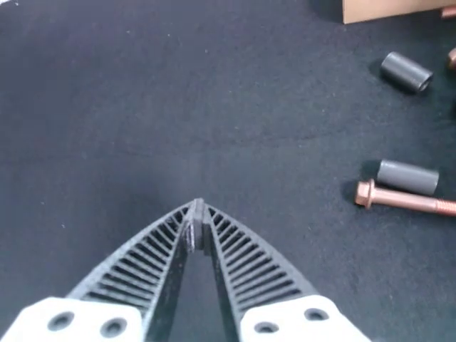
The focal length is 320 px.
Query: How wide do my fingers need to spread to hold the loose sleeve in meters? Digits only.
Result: 0.018
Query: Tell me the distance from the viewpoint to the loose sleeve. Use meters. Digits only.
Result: 0.210
